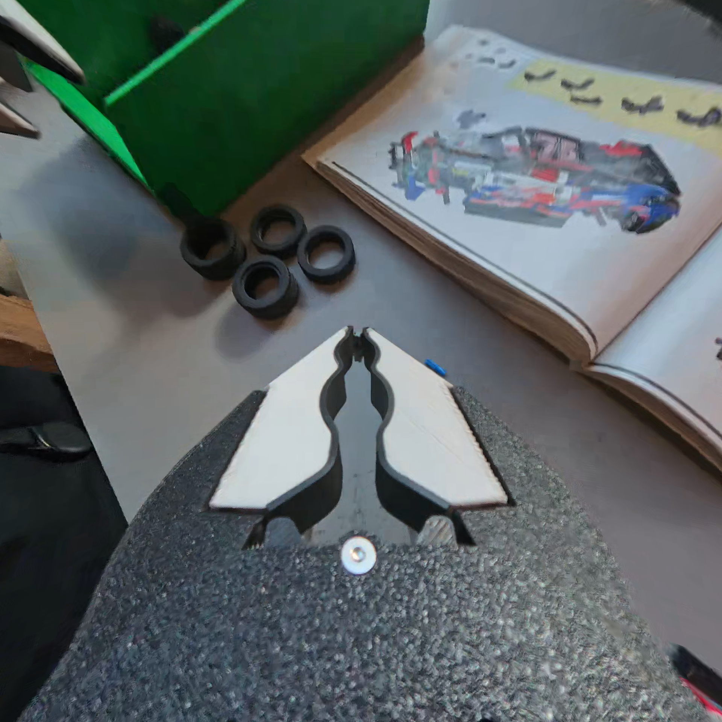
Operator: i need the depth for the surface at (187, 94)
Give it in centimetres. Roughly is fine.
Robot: 17 cm
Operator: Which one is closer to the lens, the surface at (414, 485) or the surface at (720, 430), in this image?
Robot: the surface at (414, 485)
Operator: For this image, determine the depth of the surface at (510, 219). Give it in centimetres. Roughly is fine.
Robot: 19 cm
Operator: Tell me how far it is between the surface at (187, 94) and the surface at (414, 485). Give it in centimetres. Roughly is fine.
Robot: 24 cm
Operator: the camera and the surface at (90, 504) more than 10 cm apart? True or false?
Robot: true
